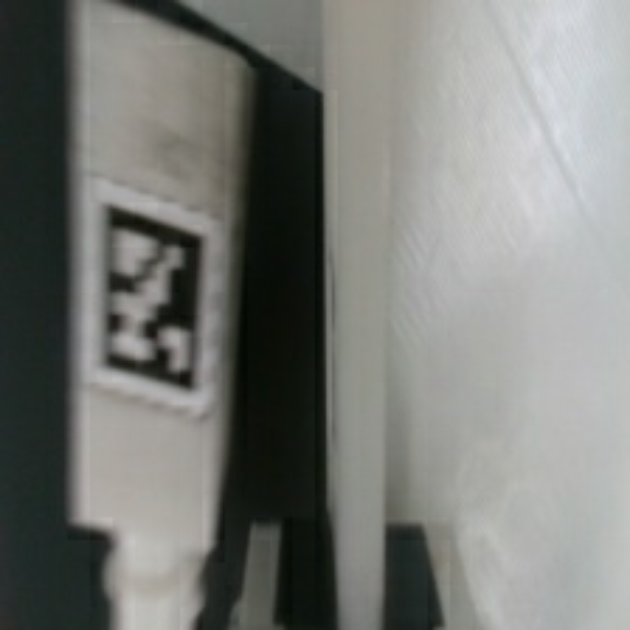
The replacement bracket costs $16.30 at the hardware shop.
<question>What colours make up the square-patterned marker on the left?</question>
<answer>The marker is black and white.</answer>
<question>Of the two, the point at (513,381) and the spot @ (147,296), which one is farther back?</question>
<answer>The point at (513,381).</answer>
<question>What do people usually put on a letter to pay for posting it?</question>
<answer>A postage stamp</answer>
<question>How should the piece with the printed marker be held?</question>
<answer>By its edges, without covering the marker.</answer>
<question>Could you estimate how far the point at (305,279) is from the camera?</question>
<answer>0.115m.</answer>
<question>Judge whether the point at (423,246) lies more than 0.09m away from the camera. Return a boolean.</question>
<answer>True</answer>
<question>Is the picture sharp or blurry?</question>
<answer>The picture is blurry, with soft edges throughout.</answer>
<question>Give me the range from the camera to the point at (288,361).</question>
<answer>0.118m.</answer>
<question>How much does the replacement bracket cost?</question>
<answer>The replacement bracket costs $16.30.</answer>
